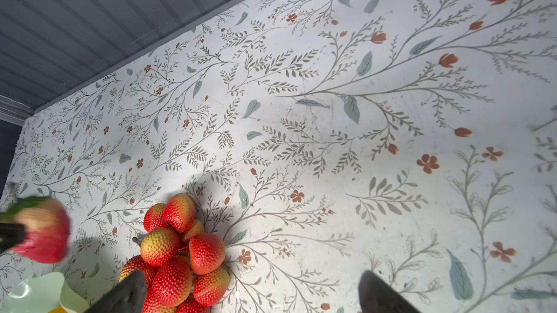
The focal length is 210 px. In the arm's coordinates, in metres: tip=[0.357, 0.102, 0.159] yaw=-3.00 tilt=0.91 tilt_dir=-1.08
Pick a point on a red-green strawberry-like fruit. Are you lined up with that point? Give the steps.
Red-green strawberry-like fruit: pixel (207, 248)
Where the gripper would land if lowered straight down: (310, 263)
Error right in the image ~ -0.094 m
Error up in the image ~ 0.014 m
Image right, in the arm's axes = (cos(yaw), sin(yaw)) = (cos(-3.00), sin(-3.00)) = (-0.990, -0.141)
Image up, in the arm's axes = (-sin(yaw), cos(yaw)) = (0.141, -0.990)
Move = error right * image right + error up * image up = -0.094 * (-0.990, -0.141) + 0.014 * (0.141, -0.990) = (0.095, -0.001) m
Goal = tip + move = (0.357, 0.102) + (0.095, -0.001) = (0.452, 0.101) m
Distance to move = sqrt(0.095**2 + (-0.001)**2) = 0.095 m
Lined up (within 0.02 m)? 0.095 >= 0.02, so no
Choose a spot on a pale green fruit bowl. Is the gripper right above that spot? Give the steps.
Pale green fruit bowl: pixel (44, 293)
Where the gripper would land if lowered straight down: (310, 263)
Error right in the image ~ -0.400 m
Error up in the image ~ -0.044 m
Image right, in the arm's axes = (cos(yaw), sin(yaw)) = (cos(-3.00), sin(-3.00)) = (-0.990, -0.141)
Image up, in the arm's axes = (-sin(yaw), cos(yaw)) = (0.141, -0.990)
Move = error right * image right + error up * image up = -0.400 * (-0.990, -0.141) + (-0.044) * (0.141, -0.990) = (0.390, 0.100) m
Goal = tip + move = (0.357, 0.102) + (0.390, 0.100) = (0.747, 0.202) m
Distance to move = sqrt(0.390**2 + 0.100**2) = 0.403 m
Lined up (within 0.02 m)? 0.403 >= 0.02, so no
